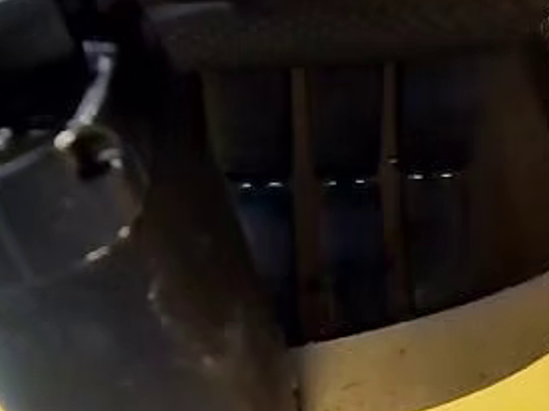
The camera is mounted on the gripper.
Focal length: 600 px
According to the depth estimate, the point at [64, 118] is 2.1 inches from the camera.
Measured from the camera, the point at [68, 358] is 2.1 inches away.
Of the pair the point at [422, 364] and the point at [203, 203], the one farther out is the point at [422, 364].
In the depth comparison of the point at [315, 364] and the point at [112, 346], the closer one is the point at [112, 346].
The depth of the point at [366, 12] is 2.4 inches.
